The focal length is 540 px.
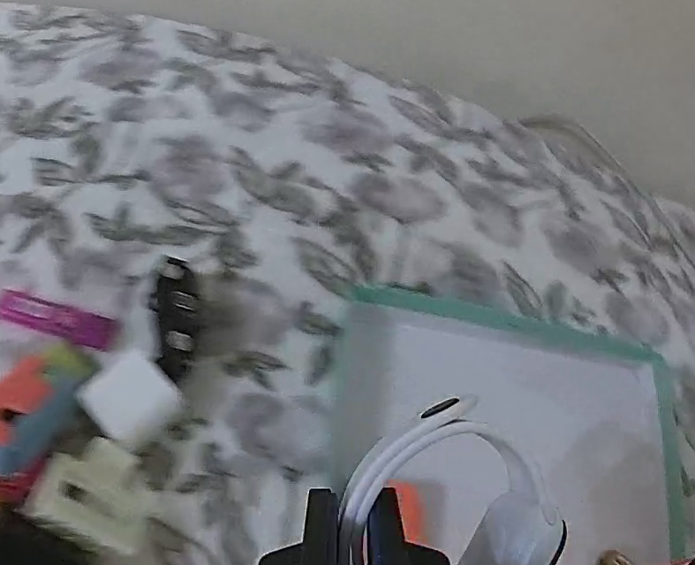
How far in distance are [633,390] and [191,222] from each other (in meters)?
0.328

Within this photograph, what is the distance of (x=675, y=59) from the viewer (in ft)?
1.344

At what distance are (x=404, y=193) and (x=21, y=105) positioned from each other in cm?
32.6

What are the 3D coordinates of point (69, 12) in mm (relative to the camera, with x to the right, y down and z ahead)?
(-286, -295, 468)

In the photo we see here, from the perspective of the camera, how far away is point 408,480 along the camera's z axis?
0.916 ft

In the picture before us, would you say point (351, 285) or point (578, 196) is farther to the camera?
point (578, 196)

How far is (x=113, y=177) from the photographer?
0.354m

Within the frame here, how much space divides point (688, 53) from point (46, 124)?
55.4 centimetres

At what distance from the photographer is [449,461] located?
29.0cm

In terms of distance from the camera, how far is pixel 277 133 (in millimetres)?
407

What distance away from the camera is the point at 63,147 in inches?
14.27

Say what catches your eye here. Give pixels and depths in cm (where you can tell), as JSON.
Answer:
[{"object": "smartwatch", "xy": [510, 537]}, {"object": "green-rimmed white tray", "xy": [665, 431], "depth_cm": 31.1}, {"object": "orange block", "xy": [406, 510]}]

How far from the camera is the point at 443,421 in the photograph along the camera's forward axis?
118mm

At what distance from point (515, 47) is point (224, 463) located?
0.427 metres

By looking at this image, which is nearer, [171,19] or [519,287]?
[519,287]

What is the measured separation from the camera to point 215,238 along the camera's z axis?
34.3 cm

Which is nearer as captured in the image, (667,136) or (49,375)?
(49,375)

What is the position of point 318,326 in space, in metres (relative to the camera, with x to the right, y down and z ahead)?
(-0.017, 0.026, 0.323)
